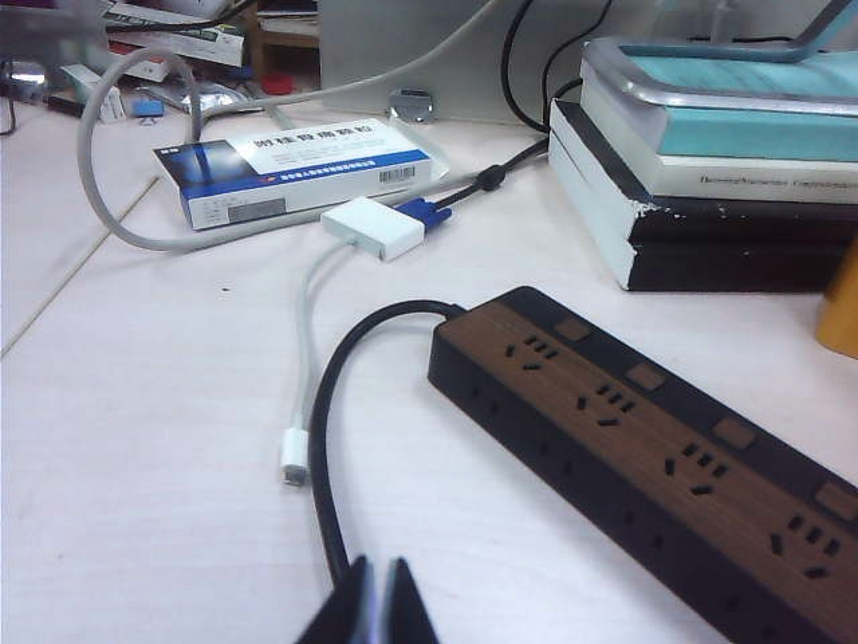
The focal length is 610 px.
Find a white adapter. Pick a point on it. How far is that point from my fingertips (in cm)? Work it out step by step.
Where the fingertips would meet: at (380, 567), depth: about 9.5 cm
White adapter: at (374, 226), depth: about 40.5 cm
Forward = object depth - fingertip depth = 40.5 - 9.5 = 31.0 cm
Right of the fingertips: about -3.5 cm
Down from the fingertips: about -10.3 cm
Straight-line distance = sqrt(forward^2 + right^2 + down^2) = sqrt(31.0^2 + (-3.5)^2 + (-10.3)^2) = 32.9 cm
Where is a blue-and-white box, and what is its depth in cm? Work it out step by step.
Position in the image: (302, 168)
Opposite edges: (180, 189), (429, 154)
Size in pixels = sqrt((429 - 180)^2 + (189 - 154)^2) = 251 px
True size: about 18.9 cm
Depth = focal length * true size / size in pixels = 610 * 18.9 / 251 = 45.9 cm
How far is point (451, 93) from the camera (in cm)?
60.8
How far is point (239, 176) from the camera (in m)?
0.43
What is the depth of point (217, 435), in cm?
27.5
